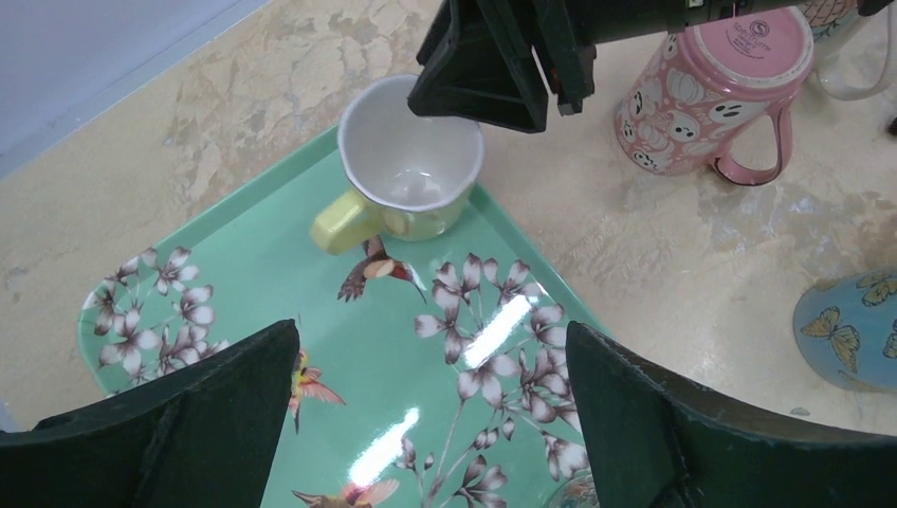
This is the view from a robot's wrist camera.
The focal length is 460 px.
In a swap of the pink mug at pixel (698, 95) and the blue butterfly mug at pixel (852, 328), is the blue butterfly mug at pixel (852, 328)'s trip across the image toward the right or left? -> Left
Annotating this image, I draw a line starting at the blue butterfly mug at pixel (852, 328) and ending at the gripper. Does it head left or right? -> Left
